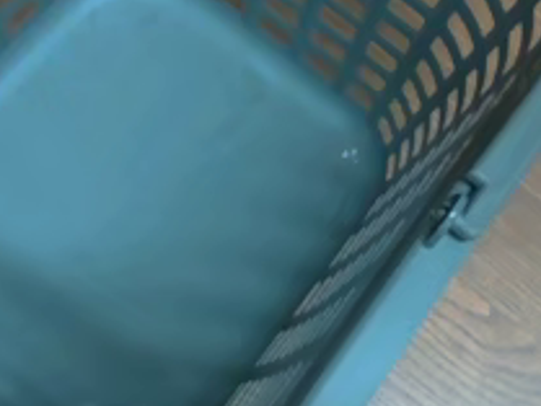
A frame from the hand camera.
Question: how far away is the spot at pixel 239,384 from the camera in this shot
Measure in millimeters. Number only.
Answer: 496

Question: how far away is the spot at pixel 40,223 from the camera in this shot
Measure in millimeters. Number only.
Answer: 522

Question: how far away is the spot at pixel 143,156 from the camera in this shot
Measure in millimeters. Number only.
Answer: 540

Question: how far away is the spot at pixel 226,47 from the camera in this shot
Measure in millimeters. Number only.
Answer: 567

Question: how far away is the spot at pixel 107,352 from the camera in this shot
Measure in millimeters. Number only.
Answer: 501

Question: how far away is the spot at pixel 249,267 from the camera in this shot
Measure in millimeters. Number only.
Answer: 523

